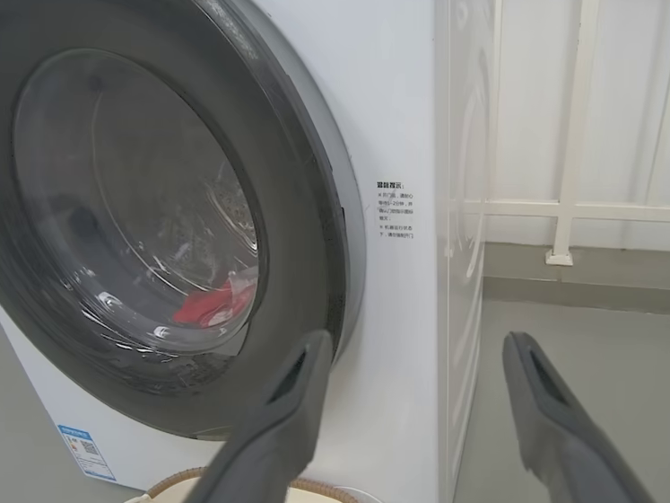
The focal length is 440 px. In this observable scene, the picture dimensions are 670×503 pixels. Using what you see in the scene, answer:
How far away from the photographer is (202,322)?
0.547 m

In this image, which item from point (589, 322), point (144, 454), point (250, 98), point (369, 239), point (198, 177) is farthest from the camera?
point (589, 322)

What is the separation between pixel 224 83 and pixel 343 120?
8.7 centimetres

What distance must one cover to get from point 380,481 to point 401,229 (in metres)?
0.321

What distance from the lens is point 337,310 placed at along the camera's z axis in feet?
1.208

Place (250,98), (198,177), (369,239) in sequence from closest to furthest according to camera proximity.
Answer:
(250,98) < (369,239) < (198,177)

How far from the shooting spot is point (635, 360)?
870 millimetres

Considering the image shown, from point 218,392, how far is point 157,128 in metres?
0.289

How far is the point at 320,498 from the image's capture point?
516 millimetres

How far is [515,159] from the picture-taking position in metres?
1.315

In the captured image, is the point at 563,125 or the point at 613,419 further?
the point at 563,125

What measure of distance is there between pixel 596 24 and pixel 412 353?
1.126m

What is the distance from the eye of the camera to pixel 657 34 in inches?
41.83

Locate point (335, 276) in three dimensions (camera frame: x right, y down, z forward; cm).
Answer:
(0.1, 2.0, 35.4)

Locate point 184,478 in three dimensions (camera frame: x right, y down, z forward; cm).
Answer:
(-19.5, 29.2, 56.3)

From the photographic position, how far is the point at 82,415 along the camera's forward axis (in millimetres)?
674

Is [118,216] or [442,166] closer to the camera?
[442,166]

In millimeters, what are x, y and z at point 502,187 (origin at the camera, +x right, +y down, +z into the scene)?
(523, -204, 1352)

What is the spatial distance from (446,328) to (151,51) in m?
0.342

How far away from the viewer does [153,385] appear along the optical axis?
1.744 ft

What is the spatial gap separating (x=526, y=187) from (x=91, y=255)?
3.829 ft

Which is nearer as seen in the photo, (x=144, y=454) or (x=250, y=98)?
(x=250, y=98)

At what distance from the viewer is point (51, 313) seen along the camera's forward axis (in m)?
0.555
